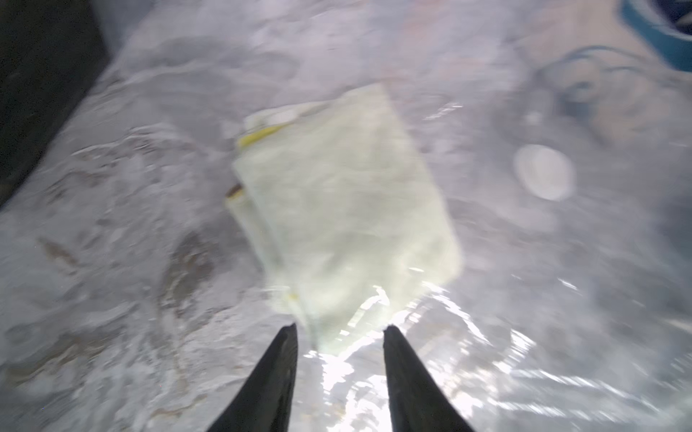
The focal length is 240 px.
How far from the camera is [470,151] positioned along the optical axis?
275 millimetres

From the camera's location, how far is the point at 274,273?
0.226 metres

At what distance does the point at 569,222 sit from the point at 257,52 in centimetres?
39.4

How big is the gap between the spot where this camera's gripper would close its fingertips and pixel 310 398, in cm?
15.3

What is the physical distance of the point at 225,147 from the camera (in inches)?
9.78

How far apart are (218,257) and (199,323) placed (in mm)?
54

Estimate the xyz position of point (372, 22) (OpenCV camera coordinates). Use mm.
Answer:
(38, -217, 304)

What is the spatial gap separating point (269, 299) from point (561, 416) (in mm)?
286

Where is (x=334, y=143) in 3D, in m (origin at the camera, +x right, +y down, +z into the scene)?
(-0.009, -0.065, 0.261)

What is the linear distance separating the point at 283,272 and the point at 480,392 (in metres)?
0.207

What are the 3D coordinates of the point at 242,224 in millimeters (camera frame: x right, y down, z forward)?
(-96, 15, 233)

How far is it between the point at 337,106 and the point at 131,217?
22.7 centimetres

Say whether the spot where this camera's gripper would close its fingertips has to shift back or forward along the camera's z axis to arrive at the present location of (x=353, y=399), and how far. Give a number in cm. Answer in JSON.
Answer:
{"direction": "forward", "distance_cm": 11.3}

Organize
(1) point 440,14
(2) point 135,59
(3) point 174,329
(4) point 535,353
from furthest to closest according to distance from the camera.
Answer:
(1) point 440,14 → (2) point 135,59 → (4) point 535,353 → (3) point 174,329

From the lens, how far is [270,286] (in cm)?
22.3

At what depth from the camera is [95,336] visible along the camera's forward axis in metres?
0.202

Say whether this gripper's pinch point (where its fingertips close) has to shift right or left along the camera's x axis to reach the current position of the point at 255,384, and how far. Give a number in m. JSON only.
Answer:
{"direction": "left", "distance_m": 0.024}

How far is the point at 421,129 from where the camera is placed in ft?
0.903

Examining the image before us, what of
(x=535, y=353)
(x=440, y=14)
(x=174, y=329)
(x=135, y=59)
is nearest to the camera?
(x=174, y=329)

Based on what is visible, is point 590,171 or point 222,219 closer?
point 222,219

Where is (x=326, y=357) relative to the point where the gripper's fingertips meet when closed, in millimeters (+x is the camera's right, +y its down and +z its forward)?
(-14, 74, 119)

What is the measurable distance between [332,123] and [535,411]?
1.065 ft

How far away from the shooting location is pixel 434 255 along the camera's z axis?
0.244 m

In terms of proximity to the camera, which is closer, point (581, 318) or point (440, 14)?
point (581, 318)

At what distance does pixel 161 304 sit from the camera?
0.693ft

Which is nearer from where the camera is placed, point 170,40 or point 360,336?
point 360,336

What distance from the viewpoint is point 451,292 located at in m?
0.237
